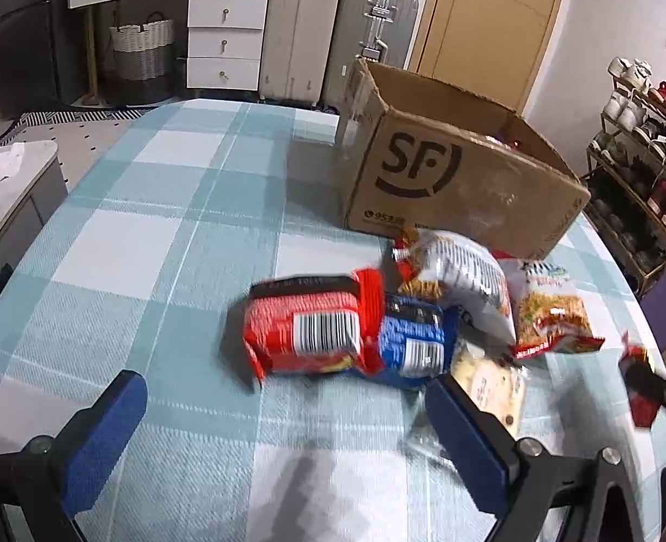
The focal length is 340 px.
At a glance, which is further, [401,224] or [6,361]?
[401,224]

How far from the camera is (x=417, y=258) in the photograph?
0.736 feet

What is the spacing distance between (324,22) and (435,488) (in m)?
1.944

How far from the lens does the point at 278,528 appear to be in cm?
13.4

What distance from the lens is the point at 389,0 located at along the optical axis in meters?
1.292

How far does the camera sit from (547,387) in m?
0.232

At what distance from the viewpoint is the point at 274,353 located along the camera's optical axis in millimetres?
167

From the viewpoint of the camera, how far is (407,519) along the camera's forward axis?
150 mm

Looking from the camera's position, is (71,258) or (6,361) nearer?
(6,361)

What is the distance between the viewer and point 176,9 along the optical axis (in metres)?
1.376

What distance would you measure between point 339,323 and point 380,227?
148 millimetres

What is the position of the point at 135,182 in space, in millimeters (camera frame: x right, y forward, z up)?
(-194, 287, 91)

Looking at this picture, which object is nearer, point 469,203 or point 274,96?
point 469,203

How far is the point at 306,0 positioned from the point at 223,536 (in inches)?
77.63

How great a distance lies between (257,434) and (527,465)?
14.6 cm

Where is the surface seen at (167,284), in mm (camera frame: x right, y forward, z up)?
(-117, 218, -9)

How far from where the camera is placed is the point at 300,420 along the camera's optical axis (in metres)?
0.180

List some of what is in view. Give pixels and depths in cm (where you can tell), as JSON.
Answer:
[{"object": "white bag", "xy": [454, 273], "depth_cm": 20.9}, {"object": "orange noodle packet", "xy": [552, 317], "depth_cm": 20.7}, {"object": "open cardboard box", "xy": [459, 180], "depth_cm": 25.5}, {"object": "beige packet", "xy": [486, 382], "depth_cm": 18.4}, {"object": "blue packet", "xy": [410, 344], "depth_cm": 17.8}, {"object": "shoe rack", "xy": [655, 164]}]
